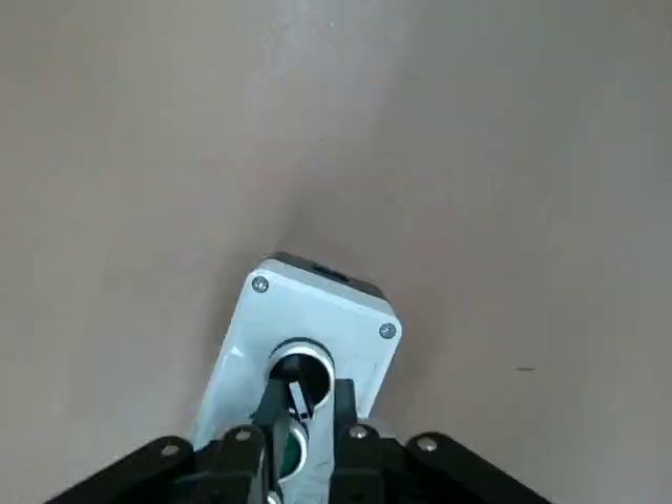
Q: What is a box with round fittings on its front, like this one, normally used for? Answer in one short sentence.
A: It's normally used to operate electrical equipment or machinery by hand.
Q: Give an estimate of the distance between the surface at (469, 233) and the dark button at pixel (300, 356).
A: I get 127 mm.
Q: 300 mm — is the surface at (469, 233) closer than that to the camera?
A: yes
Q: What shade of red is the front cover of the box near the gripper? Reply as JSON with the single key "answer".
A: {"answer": "The front cover isn't red; it's white or pale grey."}
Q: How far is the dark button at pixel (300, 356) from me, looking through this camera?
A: I'd estimate 163 mm.
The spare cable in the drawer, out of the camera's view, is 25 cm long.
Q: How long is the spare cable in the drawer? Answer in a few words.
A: 25 cm long.
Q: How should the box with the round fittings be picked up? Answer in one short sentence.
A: Hold it by the sides of its housing so that nothing on the front gets pressed or turned by accident.
